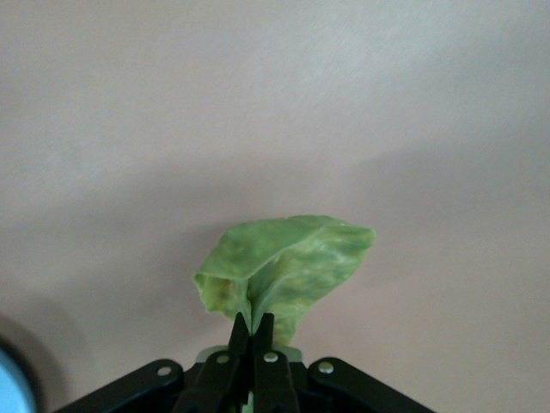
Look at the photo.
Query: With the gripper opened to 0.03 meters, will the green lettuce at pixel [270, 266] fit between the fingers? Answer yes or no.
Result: No.
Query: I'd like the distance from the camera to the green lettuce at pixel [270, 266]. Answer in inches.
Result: 6.0
